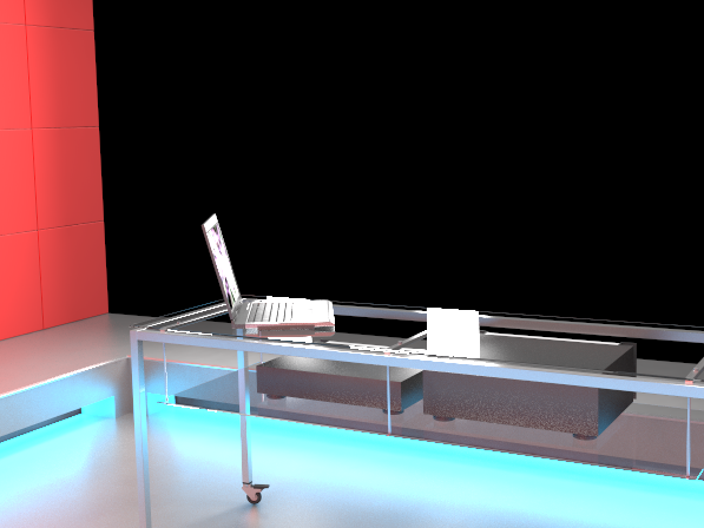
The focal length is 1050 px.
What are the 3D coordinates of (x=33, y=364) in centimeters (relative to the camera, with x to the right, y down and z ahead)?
(-135, 43, 435)

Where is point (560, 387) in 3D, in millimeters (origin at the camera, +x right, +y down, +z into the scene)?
(479, 284, 2475)

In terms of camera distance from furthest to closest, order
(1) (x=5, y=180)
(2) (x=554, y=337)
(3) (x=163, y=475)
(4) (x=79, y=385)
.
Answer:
(1) (x=5, y=180) > (4) (x=79, y=385) > (3) (x=163, y=475) > (2) (x=554, y=337)

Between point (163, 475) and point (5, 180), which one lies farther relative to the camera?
point (5, 180)

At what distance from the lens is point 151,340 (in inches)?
111

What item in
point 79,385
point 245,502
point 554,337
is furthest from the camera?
point 79,385

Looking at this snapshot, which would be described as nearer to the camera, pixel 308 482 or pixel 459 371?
pixel 459 371

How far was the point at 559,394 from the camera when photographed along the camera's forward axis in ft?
8.13

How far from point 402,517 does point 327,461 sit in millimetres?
603

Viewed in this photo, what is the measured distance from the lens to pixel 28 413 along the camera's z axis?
3.97 meters

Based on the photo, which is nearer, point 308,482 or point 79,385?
point 308,482

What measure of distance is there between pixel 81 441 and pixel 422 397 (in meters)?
1.86

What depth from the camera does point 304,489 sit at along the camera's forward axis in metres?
3.55

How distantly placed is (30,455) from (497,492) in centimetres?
176

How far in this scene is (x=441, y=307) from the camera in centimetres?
464

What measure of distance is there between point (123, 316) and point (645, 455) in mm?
3595

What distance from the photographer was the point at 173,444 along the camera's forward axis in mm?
4052

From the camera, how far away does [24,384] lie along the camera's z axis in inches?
158

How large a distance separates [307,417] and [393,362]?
1.08 ft

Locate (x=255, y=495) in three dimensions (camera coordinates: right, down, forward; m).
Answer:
(-0.32, 0.75, 3.40)

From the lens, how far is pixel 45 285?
5.12 meters

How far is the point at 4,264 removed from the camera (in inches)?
191

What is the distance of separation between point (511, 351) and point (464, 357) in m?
0.12
